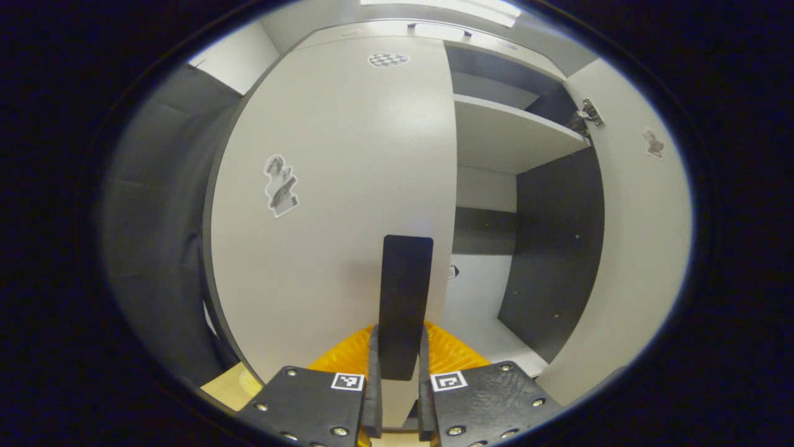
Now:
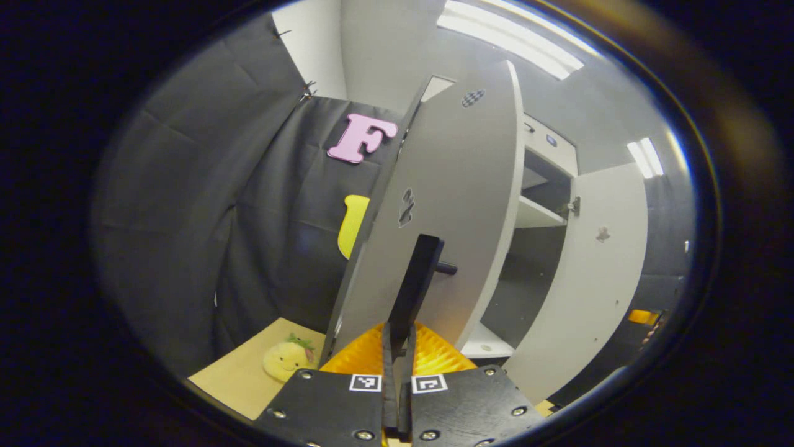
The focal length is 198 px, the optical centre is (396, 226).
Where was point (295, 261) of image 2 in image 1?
hidden
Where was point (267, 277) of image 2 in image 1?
hidden
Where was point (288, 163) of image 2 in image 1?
hidden
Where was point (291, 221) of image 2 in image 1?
hidden
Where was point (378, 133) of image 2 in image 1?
hidden
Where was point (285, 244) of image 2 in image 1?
hidden
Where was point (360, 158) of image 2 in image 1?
hidden
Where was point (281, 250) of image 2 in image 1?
hidden
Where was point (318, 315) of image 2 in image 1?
hidden
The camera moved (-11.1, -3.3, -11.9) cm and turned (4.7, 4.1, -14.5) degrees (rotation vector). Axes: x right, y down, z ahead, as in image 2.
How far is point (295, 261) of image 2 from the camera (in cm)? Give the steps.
Same point in image 1: hidden, so can't triangulate
Depth by eye ≈ 73.3 cm
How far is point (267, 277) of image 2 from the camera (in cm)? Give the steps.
Same point in image 1: hidden, so can't triangulate
Depth by eye ≈ 71.0 cm
